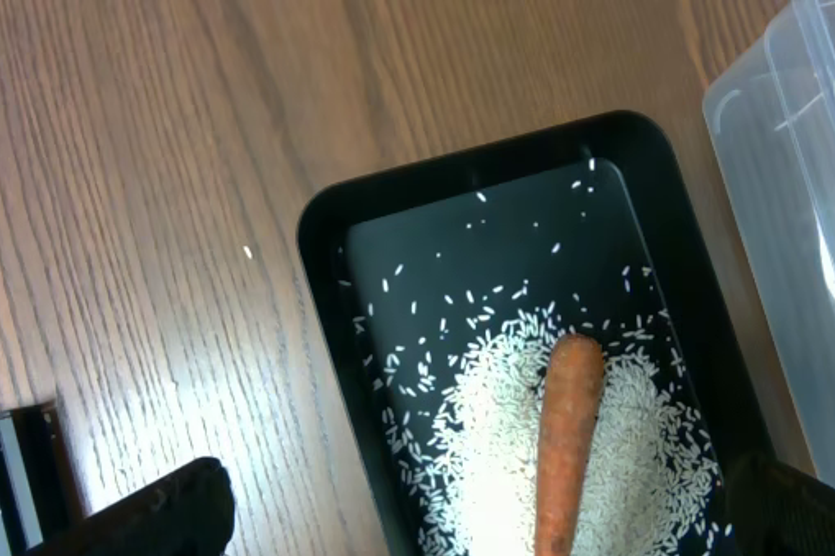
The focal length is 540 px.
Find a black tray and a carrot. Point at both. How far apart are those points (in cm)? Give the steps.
Black tray: pixel (404, 214), depth ≈ 28.1 cm
Carrot: pixel (576, 361), depth ≈ 25.9 cm
Offset in the image plane ≈ 11.5 cm
Depth offset = 28.1 - 25.9 = 2.2 cm
Total distance = √(offset in the image plane² + depth offset²) = √(11.5² + 2.2²) = 11.7 cm
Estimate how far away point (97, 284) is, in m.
0.26
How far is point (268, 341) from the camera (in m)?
0.27
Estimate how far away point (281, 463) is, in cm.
26.5
